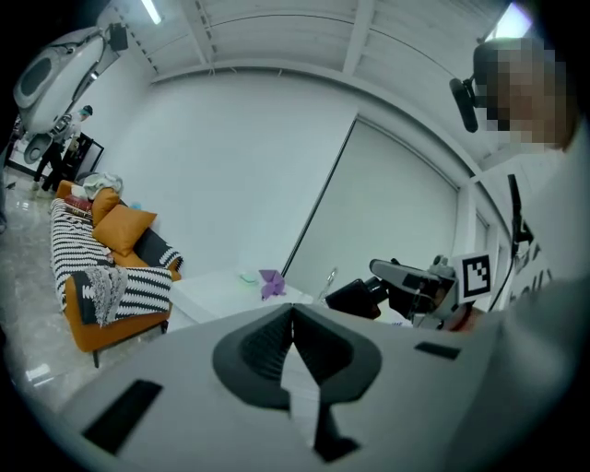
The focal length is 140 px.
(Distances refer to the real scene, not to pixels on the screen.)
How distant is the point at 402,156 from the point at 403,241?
88.4cm

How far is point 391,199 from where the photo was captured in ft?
3.38

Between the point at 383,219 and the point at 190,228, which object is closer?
the point at 190,228

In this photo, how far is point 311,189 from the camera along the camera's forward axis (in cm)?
85.3

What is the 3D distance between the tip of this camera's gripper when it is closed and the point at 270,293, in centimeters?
59.6

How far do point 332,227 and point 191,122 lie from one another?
1664 millimetres

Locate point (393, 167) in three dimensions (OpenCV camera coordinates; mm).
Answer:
(947, -648, 1068)

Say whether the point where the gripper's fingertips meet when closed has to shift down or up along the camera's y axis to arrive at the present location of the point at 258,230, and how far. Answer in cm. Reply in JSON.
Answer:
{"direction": "up", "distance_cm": 8.3}

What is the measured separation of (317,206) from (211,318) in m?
0.93

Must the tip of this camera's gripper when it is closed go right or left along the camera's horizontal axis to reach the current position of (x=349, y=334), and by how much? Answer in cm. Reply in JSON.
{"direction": "right", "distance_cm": 1.9}

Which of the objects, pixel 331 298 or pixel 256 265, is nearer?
pixel 331 298

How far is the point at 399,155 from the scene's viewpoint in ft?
3.57

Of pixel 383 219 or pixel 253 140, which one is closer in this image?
pixel 253 140

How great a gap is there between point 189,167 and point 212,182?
0.978ft

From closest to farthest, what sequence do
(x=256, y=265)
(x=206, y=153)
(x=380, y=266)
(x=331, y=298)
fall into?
(x=380, y=266) < (x=331, y=298) < (x=256, y=265) < (x=206, y=153)

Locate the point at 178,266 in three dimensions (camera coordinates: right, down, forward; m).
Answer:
(-0.779, 0.212, 0.781)

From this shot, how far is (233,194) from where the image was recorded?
2.781 feet

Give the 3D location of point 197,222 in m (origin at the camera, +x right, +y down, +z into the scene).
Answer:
(-0.634, -0.088, 0.822)

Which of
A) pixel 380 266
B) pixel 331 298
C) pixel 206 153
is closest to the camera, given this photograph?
pixel 380 266

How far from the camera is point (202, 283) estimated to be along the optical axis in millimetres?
385

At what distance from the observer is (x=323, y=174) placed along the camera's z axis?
86.7 centimetres

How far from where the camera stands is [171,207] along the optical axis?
32.89 inches

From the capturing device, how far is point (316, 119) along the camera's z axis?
93.6 centimetres

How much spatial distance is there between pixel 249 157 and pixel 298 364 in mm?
1115

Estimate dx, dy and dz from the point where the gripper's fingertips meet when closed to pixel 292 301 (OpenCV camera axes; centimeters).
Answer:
(-0.8, 29.5, 58.0)

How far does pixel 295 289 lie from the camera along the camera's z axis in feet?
2.53

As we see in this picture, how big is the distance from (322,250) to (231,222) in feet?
2.10
